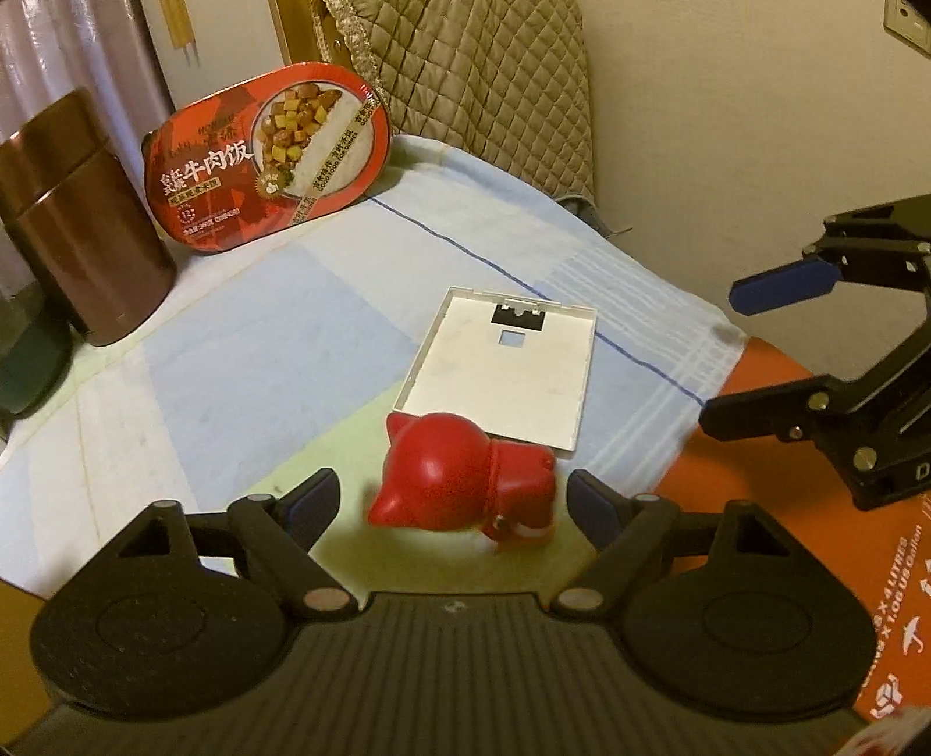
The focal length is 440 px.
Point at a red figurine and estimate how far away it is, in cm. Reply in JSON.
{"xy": [451, 476], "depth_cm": 14.0}
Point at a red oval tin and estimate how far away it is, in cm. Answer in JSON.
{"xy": [289, 145], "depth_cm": 28.9}
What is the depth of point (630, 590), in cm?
6.4
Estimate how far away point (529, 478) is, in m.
0.146
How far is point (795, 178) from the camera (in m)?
0.457
